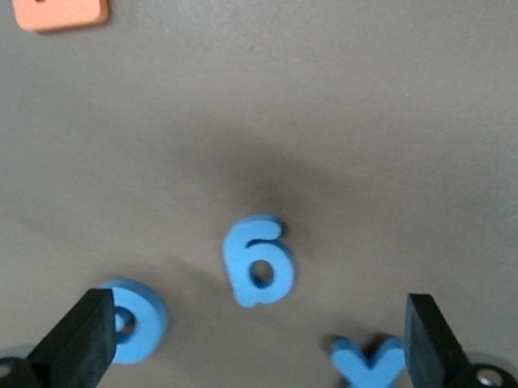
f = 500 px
From the wrist cam's point of view, where is the blue round letter at pixel (133, 319) relative to the gripper's aim, horizontally and vertically? (Unit: centimetres) Number only. Positive means right and down. -5.3, 1.7
How much further along its pointing direction must the tool tip go to reach the level of the blue round letter at pixel (133, 319)? (Unit: centimetres) Number only. 3.1
